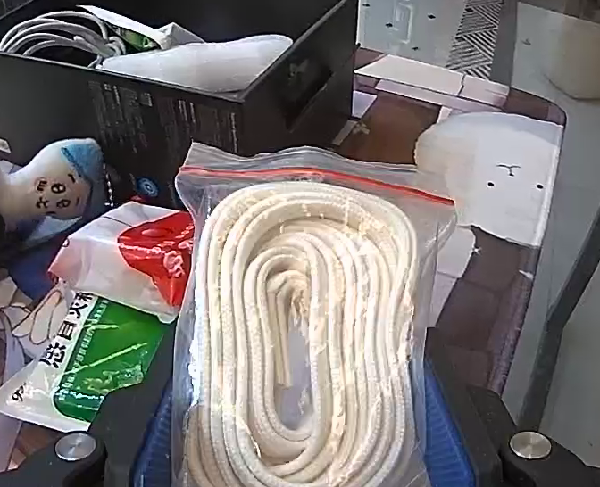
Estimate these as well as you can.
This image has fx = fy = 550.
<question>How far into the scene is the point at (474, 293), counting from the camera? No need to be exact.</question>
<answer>22 cm from the camera.</answer>
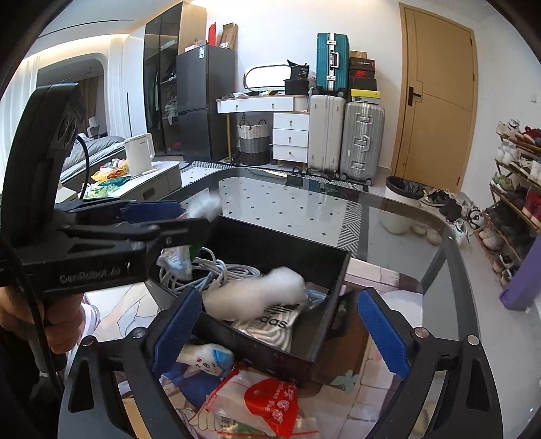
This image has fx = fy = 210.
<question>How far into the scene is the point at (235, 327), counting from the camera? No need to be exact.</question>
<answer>16 cm from the camera.</answer>
